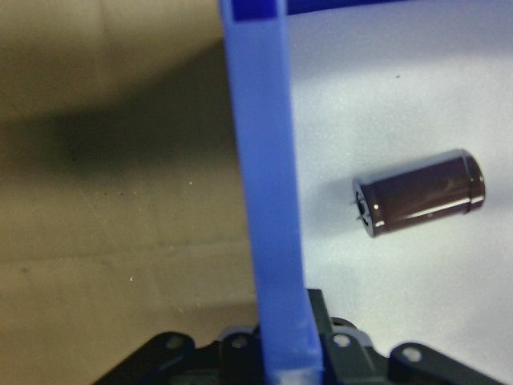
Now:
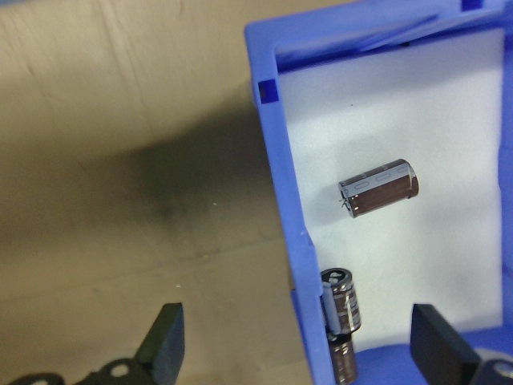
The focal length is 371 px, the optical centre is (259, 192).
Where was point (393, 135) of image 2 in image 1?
[444, 123]
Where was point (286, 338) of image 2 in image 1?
hidden
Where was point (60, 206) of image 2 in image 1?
out of view
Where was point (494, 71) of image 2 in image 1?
out of view
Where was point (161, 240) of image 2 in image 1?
[114, 219]
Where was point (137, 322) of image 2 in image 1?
[76, 316]
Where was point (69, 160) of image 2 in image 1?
out of view
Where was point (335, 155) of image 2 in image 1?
[361, 139]
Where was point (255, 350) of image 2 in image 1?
hidden
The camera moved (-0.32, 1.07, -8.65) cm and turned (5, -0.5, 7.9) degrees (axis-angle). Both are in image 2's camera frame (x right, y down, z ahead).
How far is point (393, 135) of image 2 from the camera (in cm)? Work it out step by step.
Same point in image 1: (444, 123)
Lens distortion: small
Without the rotation = (444, 123) rotated by (-5, 0.5, -7.9) degrees = (436, 131)
Parallax in x = 436 - 393 = 43 px
Pixels from centre = 436 - 259 = 177 px
Depth = (focal length · move right - pixels from centre · move ahead) / parallax = (371 · (-0.32) - 177 · (-8.65)) / 43 = (-118.72 - (-1531.05)) / 43 = 1412.33 / 43 = 32.8 cm
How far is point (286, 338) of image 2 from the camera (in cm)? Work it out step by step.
Same point in image 1: hidden, so can't triangulate
Depth ≈ 37.3 cm
